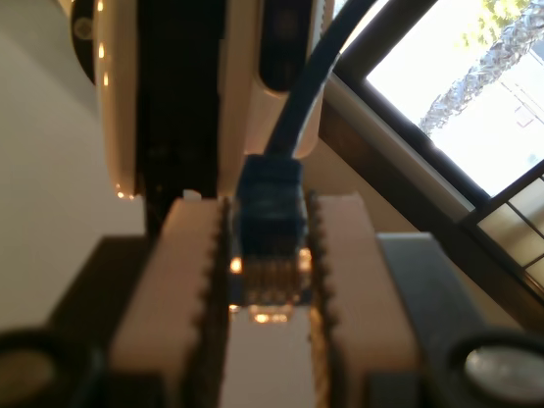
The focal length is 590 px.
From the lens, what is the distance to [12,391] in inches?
2.81

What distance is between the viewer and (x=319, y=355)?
7.9cm

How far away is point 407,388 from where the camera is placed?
0.07m

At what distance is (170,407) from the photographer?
0.238 feet

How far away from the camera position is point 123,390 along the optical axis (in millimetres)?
73
